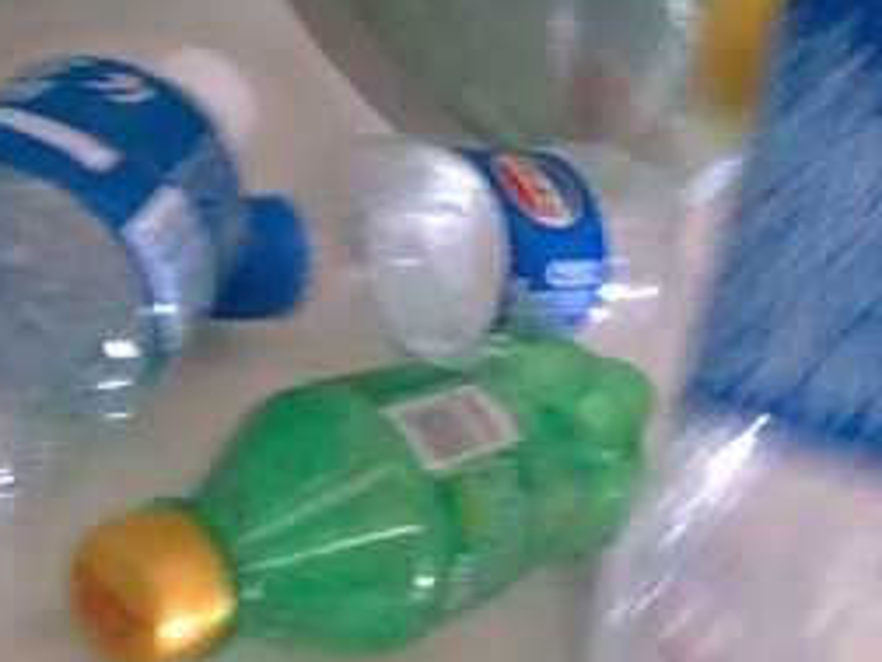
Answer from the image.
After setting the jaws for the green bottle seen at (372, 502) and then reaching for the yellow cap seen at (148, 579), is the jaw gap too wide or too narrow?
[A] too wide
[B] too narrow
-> [A]
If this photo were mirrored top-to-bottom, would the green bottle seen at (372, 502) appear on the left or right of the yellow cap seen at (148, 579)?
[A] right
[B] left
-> [A]
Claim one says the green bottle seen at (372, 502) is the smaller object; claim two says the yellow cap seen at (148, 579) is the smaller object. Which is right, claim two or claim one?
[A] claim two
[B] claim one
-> [A]
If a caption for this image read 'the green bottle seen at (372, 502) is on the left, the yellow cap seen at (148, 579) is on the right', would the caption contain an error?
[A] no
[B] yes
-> [B]
